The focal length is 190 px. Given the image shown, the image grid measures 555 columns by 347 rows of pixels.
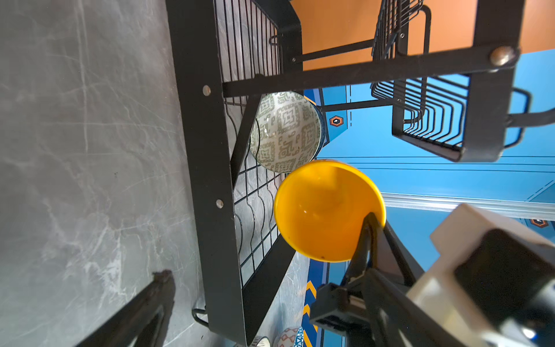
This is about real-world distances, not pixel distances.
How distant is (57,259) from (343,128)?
0.687 m

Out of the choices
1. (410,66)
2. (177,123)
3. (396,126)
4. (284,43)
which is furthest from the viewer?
(284,43)

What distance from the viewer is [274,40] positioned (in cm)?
40.3

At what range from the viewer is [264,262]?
0.349 metres

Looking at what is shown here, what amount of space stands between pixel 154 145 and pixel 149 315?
151 millimetres

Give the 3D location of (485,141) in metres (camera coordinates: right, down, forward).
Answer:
(0.121, -0.015, 0.109)

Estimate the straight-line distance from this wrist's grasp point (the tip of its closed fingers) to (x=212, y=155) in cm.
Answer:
11.7

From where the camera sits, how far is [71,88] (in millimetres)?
133

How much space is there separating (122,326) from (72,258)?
117mm

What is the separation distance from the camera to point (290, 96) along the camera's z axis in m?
0.297

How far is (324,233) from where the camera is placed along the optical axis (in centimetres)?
23.3

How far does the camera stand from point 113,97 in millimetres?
155

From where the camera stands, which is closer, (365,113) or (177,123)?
(177,123)

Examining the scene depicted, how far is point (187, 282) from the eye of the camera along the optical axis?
227 mm

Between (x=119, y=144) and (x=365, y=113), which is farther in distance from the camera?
(x=365, y=113)

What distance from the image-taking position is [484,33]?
101 mm

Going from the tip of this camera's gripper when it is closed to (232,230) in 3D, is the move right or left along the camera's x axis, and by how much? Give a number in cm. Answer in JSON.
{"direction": "left", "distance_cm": 3.5}

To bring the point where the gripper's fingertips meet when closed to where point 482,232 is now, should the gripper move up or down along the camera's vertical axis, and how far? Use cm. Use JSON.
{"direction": "up", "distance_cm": 2.5}

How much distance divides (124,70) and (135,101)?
0.023 meters

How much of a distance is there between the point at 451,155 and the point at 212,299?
24.8cm

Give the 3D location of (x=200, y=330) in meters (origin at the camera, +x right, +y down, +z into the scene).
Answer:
(-0.089, 0.192, 0.249)

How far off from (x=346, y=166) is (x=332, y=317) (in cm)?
11.6

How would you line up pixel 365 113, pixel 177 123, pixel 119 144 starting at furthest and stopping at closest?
pixel 365 113
pixel 177 123
pixel 119 144

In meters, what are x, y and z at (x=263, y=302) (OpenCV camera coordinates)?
(-0.010, 0.169, 0.266)

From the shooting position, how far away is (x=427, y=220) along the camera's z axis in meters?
0.822

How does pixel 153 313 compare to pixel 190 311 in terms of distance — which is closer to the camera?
pixel 153 313

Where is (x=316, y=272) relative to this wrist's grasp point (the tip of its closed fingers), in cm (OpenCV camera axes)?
(20.1, 37.1, 76.1)
